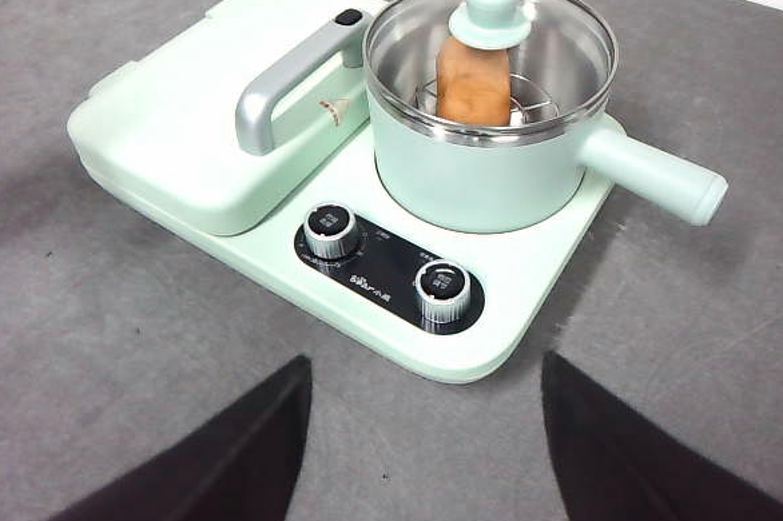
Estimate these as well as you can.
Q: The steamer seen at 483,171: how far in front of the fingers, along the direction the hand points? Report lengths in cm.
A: 23.6
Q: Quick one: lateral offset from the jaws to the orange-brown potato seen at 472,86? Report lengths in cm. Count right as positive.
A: 3.0
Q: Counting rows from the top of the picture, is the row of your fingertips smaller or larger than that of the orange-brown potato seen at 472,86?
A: larger
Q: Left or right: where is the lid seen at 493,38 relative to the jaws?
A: right
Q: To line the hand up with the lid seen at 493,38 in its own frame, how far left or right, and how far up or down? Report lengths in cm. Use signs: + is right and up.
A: [4.1, 4.9]
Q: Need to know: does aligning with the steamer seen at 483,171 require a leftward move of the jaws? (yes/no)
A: no
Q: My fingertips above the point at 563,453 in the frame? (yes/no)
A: yes
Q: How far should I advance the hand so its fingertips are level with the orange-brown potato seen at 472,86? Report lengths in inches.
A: 10.7
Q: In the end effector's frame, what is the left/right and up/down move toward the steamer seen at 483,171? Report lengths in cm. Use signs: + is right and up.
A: [3.4, -2.4]
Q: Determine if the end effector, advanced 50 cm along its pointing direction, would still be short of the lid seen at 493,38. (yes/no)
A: no
